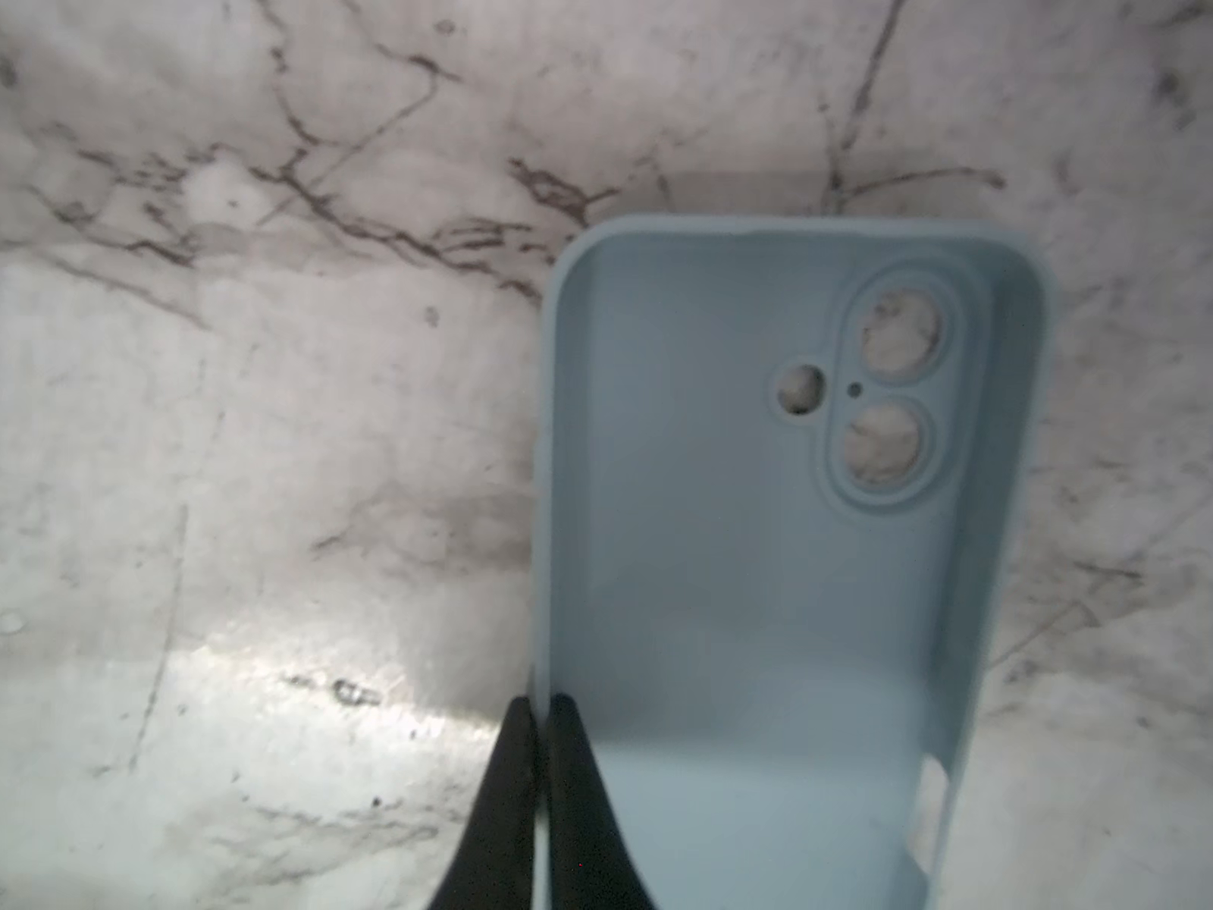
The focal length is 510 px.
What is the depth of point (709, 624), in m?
0.096
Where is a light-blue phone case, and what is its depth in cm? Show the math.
Position in the image: (744, 567)
Endpoints: (536, 537), (989, 624)
Apparent size = sqrt((989 - 536)^2 + (624 - 537)^2) = 461 px
Real size ≈ 8.3 cm
Distance from the camera = focal length * real size / apparent size = 510 * 8.3 / 461 = 9.2 cm
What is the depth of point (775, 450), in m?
0.088
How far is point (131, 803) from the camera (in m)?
0.102
